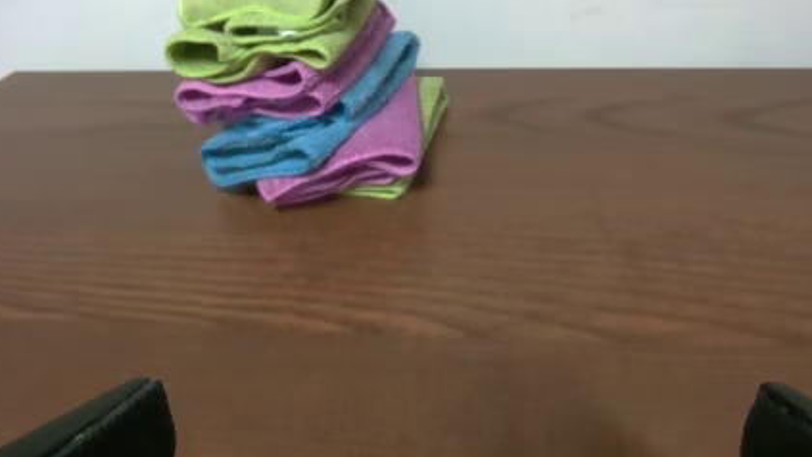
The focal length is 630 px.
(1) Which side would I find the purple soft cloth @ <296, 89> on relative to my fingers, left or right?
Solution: left
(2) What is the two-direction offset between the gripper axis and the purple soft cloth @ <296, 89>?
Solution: left 9.5 centimeters; down 4.0 centimeters
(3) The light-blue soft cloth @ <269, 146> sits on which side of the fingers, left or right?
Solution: left
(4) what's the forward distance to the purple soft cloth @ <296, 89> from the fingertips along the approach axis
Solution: 30.3 centimeters
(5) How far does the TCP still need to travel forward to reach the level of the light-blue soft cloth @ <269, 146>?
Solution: 30.9 centimeters
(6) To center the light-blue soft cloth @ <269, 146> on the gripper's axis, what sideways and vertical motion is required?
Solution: left 11.8 centimeters; down 8.0 centimeters
